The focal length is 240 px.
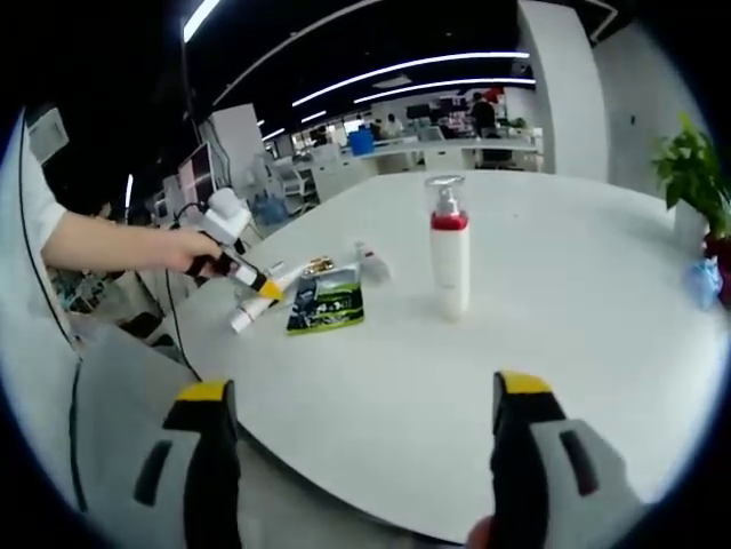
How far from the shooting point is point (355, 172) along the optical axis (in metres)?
2.70

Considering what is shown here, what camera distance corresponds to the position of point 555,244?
34.5cm

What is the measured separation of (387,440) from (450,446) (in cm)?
5.6

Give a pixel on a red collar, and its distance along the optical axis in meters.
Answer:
[449, 221], 0.219 meters

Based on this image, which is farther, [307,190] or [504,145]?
[307,190]

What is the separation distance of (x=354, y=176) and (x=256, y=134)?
3.03 metres

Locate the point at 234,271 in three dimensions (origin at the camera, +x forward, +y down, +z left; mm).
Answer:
(322, -2, 192)

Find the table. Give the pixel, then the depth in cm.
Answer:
(548, 343), 20.0 cm

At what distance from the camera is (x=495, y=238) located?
1.353 feet

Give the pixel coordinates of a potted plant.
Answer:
(690,172)

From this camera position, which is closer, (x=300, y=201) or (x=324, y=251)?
(x=324, y=251)

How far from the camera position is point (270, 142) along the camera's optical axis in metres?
4.81

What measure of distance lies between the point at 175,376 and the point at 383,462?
0.33 meters

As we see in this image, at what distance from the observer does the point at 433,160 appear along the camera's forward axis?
7.061ft

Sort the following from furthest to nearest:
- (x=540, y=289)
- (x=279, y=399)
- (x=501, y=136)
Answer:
(x=501, y=136)
(x=540, y=289)
(x=279, y=399)

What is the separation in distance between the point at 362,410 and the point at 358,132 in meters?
3.06

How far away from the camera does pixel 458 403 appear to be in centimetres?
18.6

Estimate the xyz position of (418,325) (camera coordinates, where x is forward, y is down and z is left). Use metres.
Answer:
(0.284, 0.064, -0.068)

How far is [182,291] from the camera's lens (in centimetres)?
148.8

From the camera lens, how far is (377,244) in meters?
0.50
